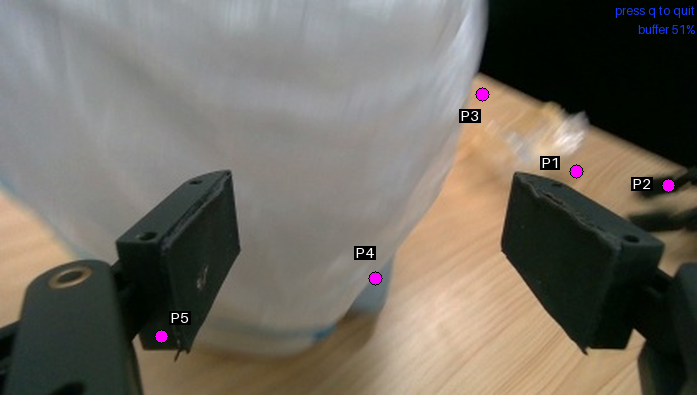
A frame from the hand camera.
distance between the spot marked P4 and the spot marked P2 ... 15 inches
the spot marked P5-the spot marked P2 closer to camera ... The spot marked P5
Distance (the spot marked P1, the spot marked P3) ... 9 inches
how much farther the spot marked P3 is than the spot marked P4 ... 14 inches
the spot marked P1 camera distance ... 18 inches
